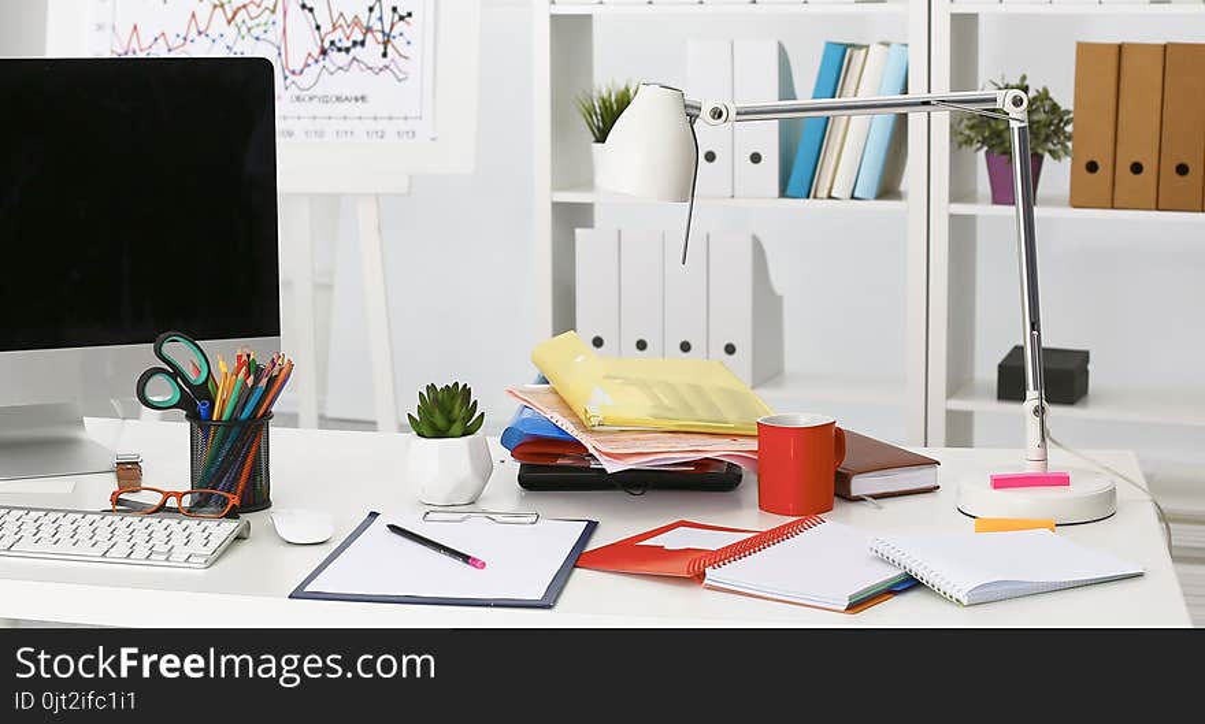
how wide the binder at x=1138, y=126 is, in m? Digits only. 0.07
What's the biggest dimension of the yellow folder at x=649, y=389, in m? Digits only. 0.32
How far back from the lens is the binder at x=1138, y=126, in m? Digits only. 4.02
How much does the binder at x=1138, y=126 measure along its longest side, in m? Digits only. 0.30
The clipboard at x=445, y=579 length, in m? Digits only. 0.32
